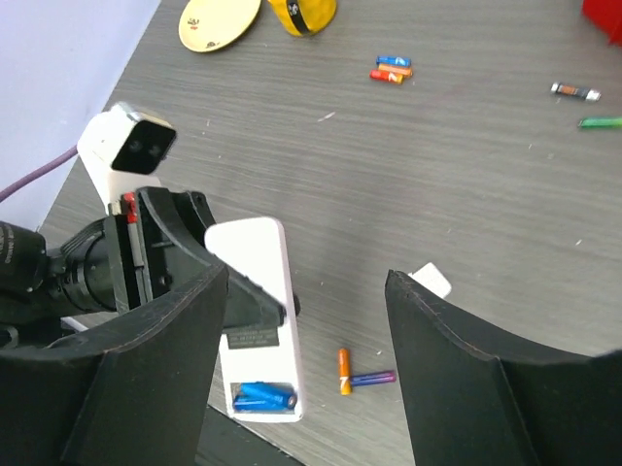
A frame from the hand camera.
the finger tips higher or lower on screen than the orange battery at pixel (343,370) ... higher
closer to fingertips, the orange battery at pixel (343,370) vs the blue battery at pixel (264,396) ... the blue battery
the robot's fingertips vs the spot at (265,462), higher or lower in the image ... higher
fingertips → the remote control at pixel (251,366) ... 0.124 m
